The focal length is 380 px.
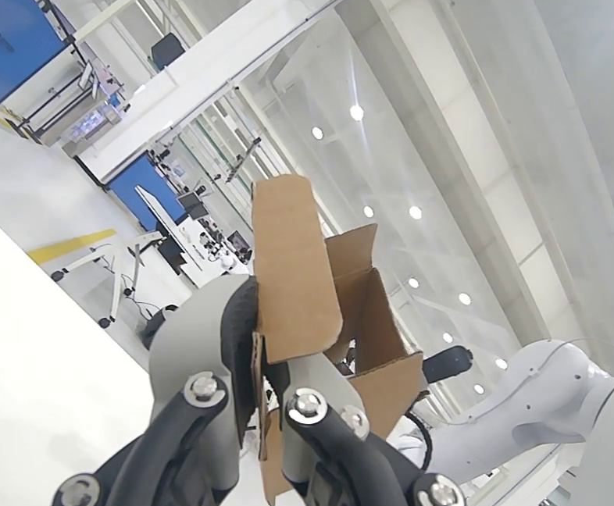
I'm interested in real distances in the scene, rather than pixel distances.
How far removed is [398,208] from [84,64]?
13.807 feet

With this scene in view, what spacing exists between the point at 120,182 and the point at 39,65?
1.70 meters

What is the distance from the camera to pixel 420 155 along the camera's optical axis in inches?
190.59

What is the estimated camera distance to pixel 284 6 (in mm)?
4005

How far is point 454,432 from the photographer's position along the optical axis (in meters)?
0.51

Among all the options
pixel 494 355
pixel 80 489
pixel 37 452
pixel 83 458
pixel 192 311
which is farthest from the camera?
pixel 494 355

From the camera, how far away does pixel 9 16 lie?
8.853ft

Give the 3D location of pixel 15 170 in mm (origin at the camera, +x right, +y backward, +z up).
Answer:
(-2409, -2867, 709)

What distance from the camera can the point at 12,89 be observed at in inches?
131.32

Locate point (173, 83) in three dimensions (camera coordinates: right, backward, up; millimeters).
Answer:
(-1444, -4099, 1832)

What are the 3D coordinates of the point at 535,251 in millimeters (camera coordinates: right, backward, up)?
(2524, -4471, 4)

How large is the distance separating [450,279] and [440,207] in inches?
47.64

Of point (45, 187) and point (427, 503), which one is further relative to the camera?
point (45, 187)

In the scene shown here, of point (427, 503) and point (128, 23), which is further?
point (128, 23)

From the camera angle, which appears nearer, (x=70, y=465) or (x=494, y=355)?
(x=70, y=465)

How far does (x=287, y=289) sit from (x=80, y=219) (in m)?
3.99

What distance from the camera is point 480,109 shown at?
12.932 feet

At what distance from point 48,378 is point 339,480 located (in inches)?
16.49

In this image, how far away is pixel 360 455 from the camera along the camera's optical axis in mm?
77

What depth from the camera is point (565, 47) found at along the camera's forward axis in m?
3.02

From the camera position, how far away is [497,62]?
11.417ft

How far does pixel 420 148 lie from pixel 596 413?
15.230 feet

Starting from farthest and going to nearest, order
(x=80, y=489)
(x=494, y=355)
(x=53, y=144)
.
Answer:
(x=494, y=355) → (x=53, y=144) → (x=80, y=489)
